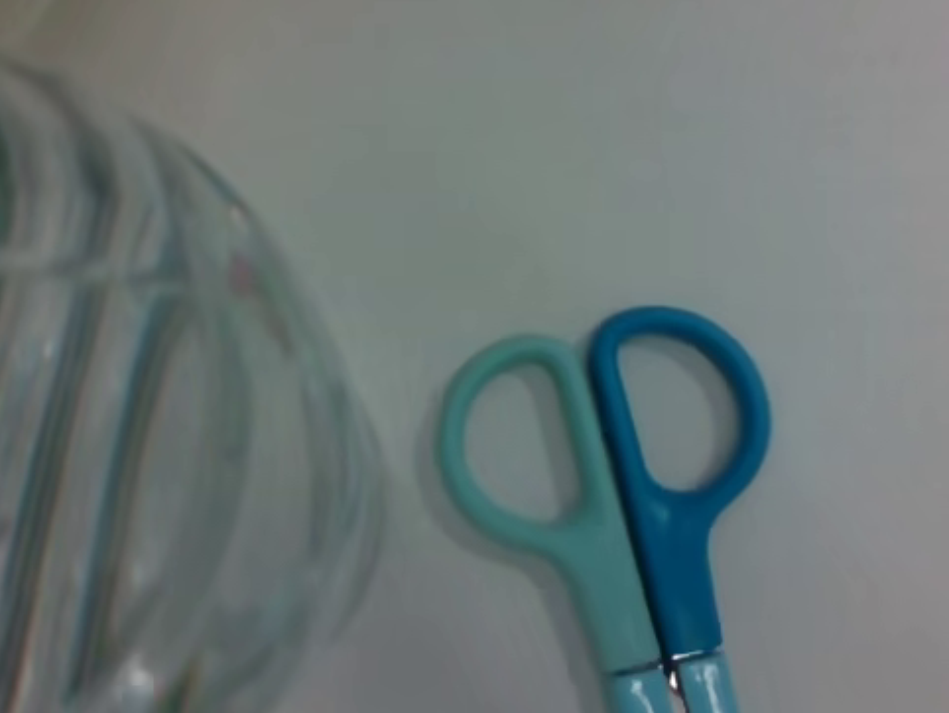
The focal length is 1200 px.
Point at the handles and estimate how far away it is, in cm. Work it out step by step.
Pixel: (615, 436)
Edge pixels: (622, 496), (763, 459)
Size in the image = sqrt((763 - 622)**2 + (496 - 459)**2) = 146 px
Physical size ~ 2.4 cm
Depth = focal length * physical size / size in the image = 1200 * 2.4 / 146 = 19.7 cm
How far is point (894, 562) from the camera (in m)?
0.196
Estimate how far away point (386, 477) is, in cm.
19.8
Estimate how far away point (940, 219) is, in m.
0.206
